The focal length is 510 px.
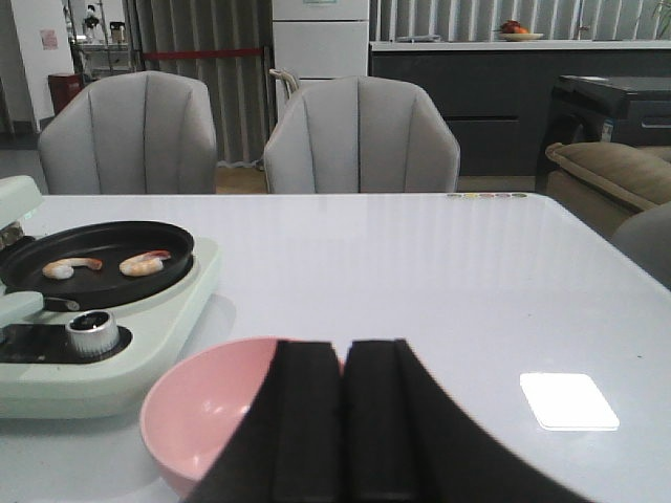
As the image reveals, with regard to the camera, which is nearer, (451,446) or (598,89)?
(451,446)

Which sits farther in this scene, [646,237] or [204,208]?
[204,208]

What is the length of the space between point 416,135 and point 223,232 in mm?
697

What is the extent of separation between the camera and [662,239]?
66.8 cm

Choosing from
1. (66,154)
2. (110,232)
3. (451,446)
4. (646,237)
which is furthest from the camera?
(66,154)

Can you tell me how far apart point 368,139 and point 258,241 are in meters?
0.707

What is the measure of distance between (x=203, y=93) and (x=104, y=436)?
121.5 cm

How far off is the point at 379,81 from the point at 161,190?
26.94 inches

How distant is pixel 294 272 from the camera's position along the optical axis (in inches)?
24.66

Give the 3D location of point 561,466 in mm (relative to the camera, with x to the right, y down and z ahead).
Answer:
(152, 151, 346)

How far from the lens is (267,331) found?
504mm

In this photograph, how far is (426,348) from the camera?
1.568 feet

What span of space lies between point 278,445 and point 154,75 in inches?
61.89

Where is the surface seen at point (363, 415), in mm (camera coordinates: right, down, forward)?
(5, 30, 88)

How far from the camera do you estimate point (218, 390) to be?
35.5 centimetres

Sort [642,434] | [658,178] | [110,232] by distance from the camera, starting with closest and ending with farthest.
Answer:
[642,434], [110,232], [658,178]

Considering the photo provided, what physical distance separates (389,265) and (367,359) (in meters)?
0.545

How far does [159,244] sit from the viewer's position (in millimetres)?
555

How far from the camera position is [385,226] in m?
0.773

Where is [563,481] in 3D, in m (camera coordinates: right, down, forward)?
(0.148, 0.156, 0.335)

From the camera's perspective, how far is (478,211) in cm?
83.5

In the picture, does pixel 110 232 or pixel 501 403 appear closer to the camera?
pixel 501 403

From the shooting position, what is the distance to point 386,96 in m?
1.333
